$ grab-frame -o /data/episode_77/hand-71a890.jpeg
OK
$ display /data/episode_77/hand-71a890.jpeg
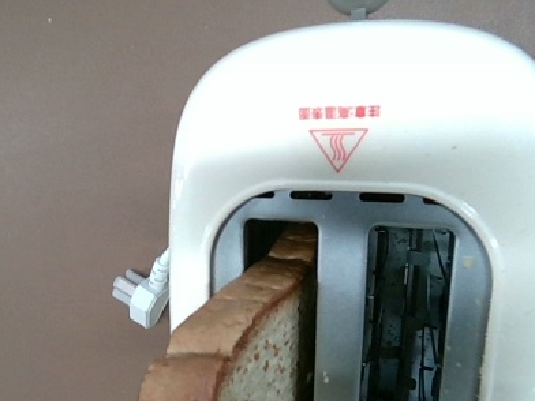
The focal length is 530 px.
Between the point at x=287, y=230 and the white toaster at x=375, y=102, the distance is 60 millimeters.
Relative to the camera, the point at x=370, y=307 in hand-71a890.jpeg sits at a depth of 180 millimeters.
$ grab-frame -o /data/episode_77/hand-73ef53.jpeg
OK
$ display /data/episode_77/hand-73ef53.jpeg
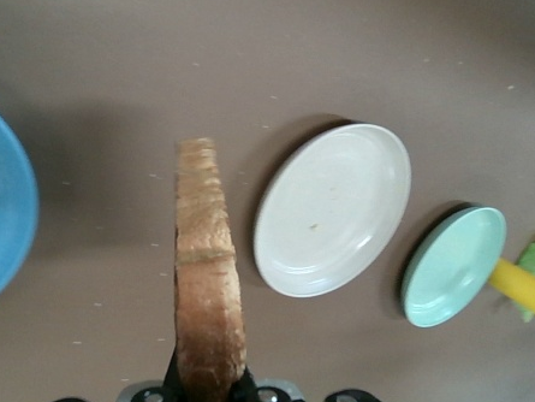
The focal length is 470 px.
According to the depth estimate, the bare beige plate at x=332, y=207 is 497 millimeters from the camera.
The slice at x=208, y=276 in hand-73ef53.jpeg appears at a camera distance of 123 millimeters.
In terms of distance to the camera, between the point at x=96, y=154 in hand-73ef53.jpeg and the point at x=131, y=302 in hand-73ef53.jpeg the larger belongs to the point at x=131, y=302 in hand-73ef53.jpeg.
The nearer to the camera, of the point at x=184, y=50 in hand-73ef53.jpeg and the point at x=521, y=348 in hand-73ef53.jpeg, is the point at x=184, y=50 in hand-73ef53.jpeg.
